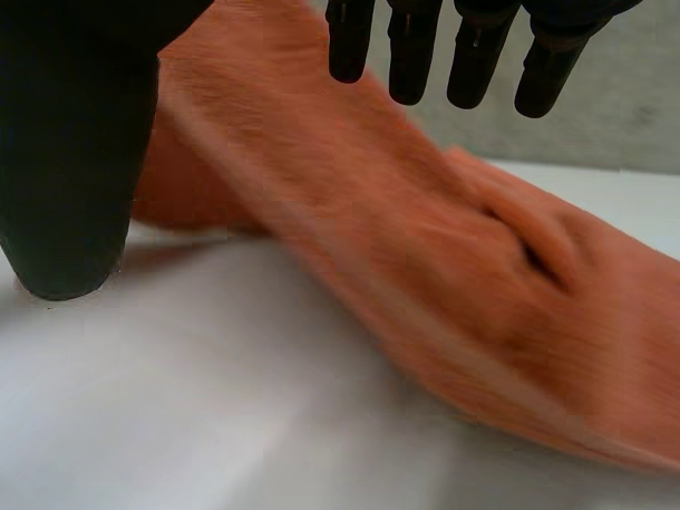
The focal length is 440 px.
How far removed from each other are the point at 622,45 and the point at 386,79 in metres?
0.321

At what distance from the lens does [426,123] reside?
706 millimetres

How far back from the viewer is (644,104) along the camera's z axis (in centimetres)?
55.8

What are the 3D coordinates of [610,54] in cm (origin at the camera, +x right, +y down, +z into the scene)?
(34.2, -25.4, 55.5)

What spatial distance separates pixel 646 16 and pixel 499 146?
0.732 ft

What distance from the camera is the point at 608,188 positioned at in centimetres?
53.1

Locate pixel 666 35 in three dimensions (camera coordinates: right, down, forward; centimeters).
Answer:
(38.7, -26.1, 52.2)

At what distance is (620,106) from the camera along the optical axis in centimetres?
57.1

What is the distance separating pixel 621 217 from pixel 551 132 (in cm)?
23.0

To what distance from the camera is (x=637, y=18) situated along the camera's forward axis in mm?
529

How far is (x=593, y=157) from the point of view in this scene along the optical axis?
60.9 centimetres

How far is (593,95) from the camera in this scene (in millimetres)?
581

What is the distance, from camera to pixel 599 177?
1.882 ft

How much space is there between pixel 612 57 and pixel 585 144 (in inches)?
4.37

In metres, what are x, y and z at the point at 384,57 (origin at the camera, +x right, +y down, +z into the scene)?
(0.070, -0.315, 0.697)

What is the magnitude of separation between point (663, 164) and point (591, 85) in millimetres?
139

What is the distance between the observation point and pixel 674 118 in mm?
549
